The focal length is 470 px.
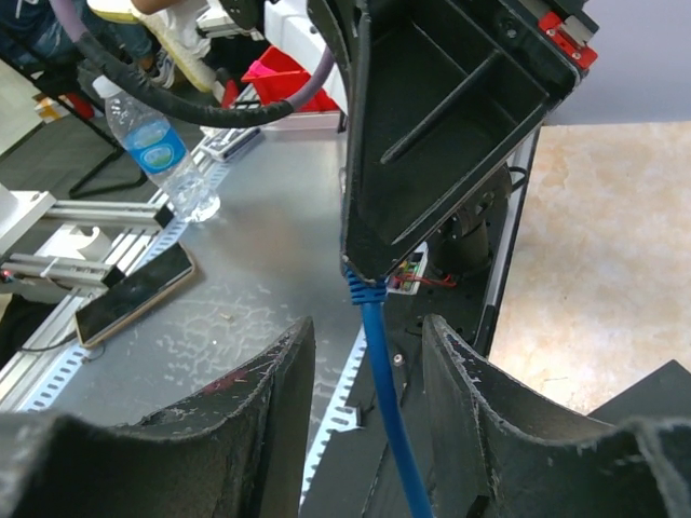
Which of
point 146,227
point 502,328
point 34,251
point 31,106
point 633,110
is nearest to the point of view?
point 502,328

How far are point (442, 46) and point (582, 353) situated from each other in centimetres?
33.4

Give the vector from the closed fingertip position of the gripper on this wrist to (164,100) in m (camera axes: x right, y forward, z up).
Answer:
(-0.079, 0.042, 0.084)

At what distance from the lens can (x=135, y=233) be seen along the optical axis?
75.8 cm

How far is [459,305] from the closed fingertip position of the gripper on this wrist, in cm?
32.7

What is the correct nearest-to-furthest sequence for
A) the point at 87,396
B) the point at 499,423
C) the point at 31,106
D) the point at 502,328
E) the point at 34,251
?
the point at 499,423, the point at 502,328, the point at 87,396, the point at 34,251, the point at 31,106

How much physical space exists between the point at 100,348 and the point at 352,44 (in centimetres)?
57.6

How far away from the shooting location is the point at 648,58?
547mm

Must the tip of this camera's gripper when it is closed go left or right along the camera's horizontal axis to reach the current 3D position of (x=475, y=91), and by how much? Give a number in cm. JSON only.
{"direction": "right", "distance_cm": 3.3}

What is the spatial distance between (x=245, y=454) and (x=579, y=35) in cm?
13.8

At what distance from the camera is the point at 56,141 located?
11.984 ft

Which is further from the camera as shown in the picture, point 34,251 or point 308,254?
point 34,251

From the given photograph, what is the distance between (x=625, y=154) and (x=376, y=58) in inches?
19.56

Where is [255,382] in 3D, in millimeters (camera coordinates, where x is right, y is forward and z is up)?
(-17, 92, -24)

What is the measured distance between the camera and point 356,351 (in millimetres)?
468

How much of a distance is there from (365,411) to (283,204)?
351 millimetres

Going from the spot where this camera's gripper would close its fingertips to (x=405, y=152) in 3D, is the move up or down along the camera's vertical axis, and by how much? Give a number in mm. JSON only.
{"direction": "up", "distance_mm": 54}

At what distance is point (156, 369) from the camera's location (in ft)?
1.797

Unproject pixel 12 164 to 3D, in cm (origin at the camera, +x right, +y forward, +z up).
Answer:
(-245.1, 362.7, 69.7)

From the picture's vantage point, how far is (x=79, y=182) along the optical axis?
9.919ft

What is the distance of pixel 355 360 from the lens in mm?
461

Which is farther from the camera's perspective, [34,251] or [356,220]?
[34,251]

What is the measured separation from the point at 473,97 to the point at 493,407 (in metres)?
0.104

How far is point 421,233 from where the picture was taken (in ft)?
0.447

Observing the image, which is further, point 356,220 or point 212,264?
point 212,264

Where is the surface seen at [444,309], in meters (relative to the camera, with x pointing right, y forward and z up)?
(0.099, 0.461, -0.050)

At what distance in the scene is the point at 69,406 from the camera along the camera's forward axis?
55.6 cm
